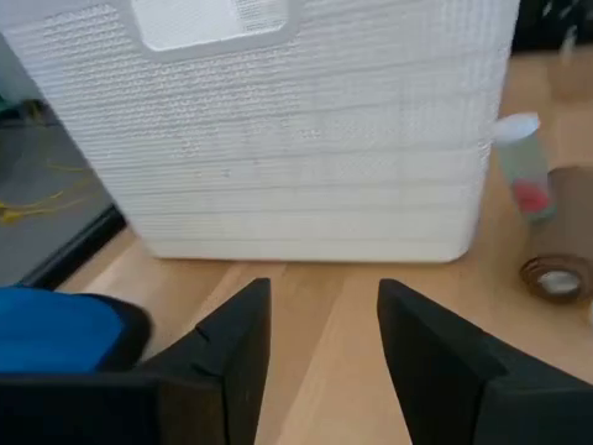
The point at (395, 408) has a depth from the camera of 18.9 centimeters.
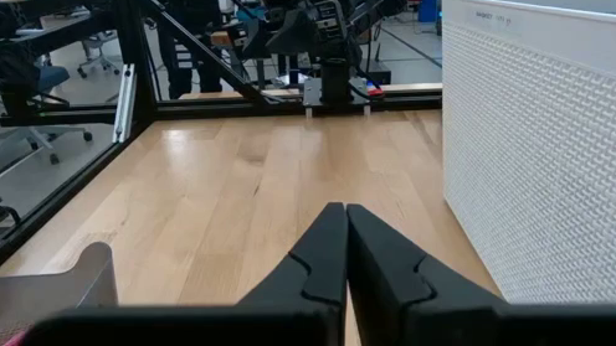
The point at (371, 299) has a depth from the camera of 8.1 centimeters.
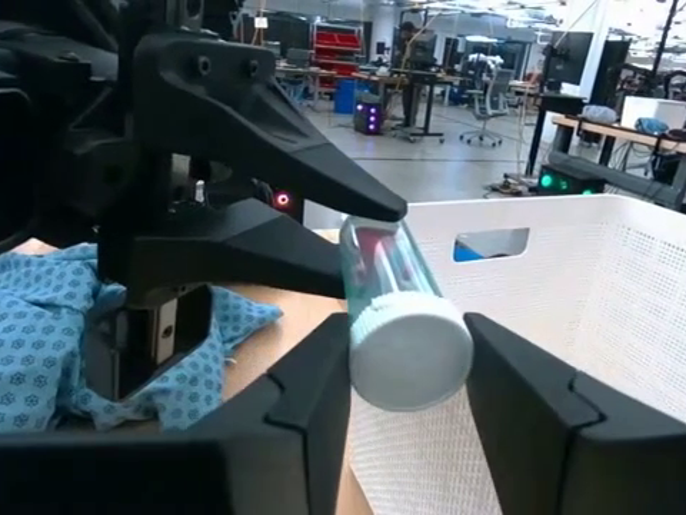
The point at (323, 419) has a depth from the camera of 7.0 centimeters.
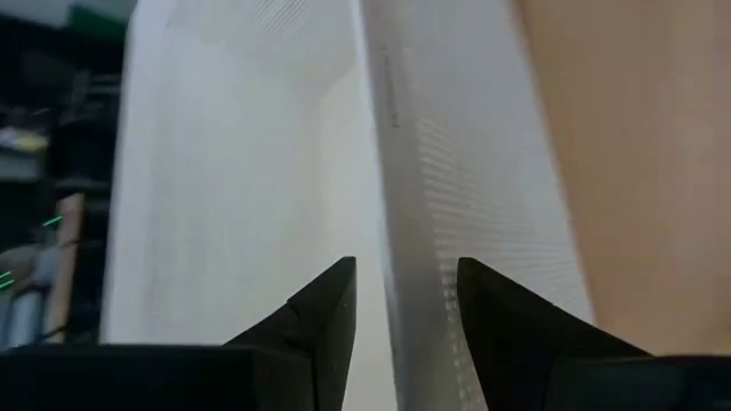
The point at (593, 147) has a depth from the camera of 27.0 centimeters.
